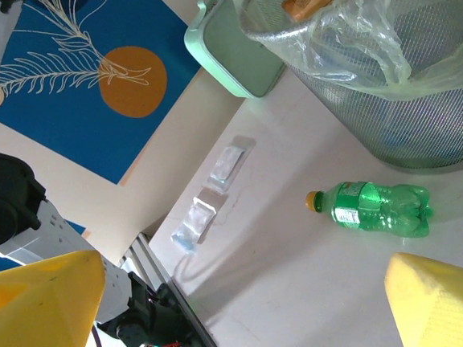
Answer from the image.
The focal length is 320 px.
* **required lateral move for the bin at column 435, row 106:** Right.
* **jaw tips to the bin at column 435, row 106 forward along the gripper's axis:** 23 cm.
